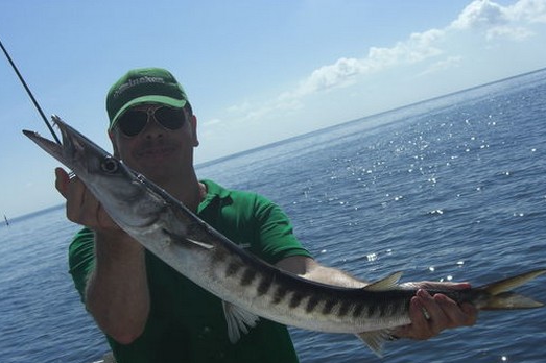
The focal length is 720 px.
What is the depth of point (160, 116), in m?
1.474
